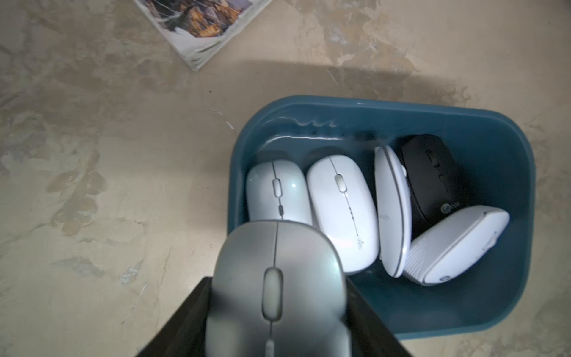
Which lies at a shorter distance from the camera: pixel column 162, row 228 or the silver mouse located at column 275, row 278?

The silver mouse located at column 275, row 278.

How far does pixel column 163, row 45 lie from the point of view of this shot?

17.5 cm.

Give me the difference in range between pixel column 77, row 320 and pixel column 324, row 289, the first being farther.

10.3 cm.

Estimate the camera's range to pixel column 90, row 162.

17.0 cm.

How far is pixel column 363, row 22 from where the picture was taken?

19.9 cm.

